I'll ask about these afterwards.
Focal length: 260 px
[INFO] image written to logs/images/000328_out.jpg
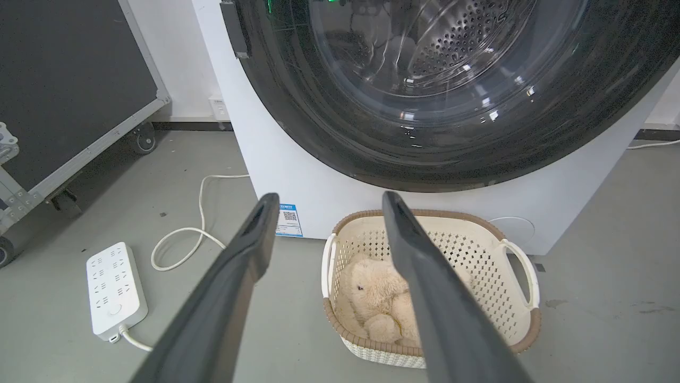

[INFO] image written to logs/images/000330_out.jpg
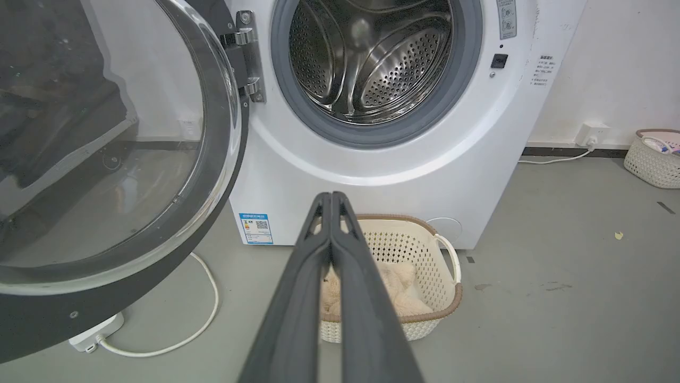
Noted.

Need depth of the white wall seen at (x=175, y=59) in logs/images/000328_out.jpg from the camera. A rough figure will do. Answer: The depth is 95 cm.
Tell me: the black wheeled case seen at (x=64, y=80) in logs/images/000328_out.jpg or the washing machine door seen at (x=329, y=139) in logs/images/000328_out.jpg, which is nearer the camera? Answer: Going with the washing machine door.
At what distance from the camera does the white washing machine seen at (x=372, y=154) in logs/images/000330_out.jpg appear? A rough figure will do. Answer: It's about 53 cm away.
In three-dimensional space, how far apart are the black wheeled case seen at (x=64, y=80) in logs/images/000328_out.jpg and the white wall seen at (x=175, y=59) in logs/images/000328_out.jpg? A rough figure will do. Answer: 36 cm or so.
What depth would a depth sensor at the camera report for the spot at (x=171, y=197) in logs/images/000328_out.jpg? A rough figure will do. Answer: 82 cm, roughly.
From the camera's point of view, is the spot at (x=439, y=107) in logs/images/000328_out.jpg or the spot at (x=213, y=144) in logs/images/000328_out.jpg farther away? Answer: The spot at (x=213, y=144) in logs/images/000328_out.jpg is further away.
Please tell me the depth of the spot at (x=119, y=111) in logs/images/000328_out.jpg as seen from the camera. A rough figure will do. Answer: The camera is 85 cm from the spot at (x=119, y=111) in logs/images/000328_out.jpg.
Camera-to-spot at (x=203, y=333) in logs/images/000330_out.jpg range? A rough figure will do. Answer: It's roughly 53 cm from the lens.
